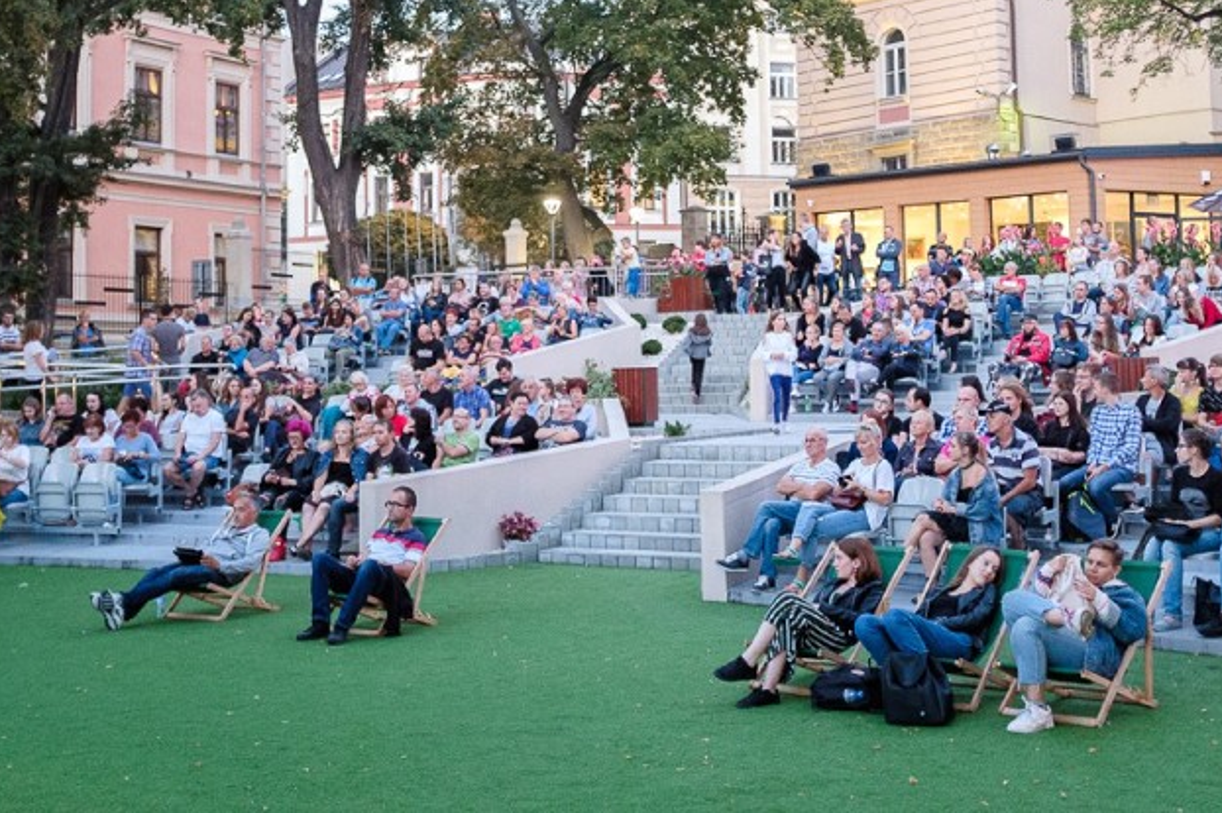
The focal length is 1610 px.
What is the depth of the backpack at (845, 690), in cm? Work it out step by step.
Endpoints: (810, 687), (880, 687)
Actual size ≈ 38.5 cm
Apparent size = 880 - 810 = 70 px
Distance = focal length × actual size / apparent size = 1610 × 38.5 / 70 = 885.5 cm
